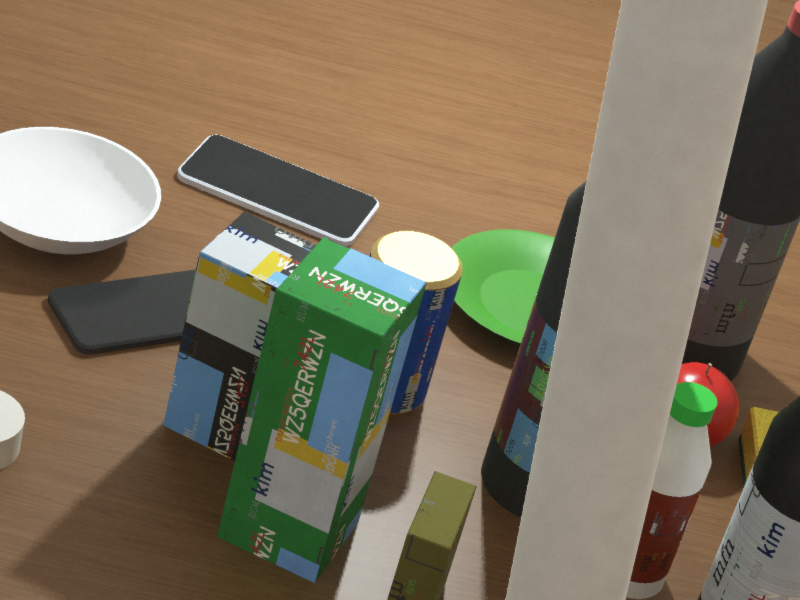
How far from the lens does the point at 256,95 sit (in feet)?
6.461

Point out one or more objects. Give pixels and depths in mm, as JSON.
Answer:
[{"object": "box", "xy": [432, 540], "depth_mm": 1432}, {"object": "bowl", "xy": [72, 190], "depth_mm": 1791}]

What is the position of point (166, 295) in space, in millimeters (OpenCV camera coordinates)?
(-173, -3, 1706)

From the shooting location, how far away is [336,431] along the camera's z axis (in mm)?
1438

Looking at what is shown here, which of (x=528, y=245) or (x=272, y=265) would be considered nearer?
(x=272, y=265)

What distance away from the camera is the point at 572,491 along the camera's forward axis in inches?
45.94

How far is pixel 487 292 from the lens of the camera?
1.807m

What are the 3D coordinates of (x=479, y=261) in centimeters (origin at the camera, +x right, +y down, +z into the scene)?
(6.3, -3.1, 182.7)

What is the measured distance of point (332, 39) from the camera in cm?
207.2

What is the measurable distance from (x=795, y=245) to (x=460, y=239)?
0.307 meters

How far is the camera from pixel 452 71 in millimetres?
2074

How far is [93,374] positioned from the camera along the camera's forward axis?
1.629 meters

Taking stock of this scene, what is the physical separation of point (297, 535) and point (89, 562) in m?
0.135

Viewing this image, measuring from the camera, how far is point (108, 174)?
5.883ft

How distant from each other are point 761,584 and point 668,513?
0.087 m

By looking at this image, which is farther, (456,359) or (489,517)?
(456,359)

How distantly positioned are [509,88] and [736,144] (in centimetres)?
44.5

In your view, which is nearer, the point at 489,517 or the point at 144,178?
the point at 489,517
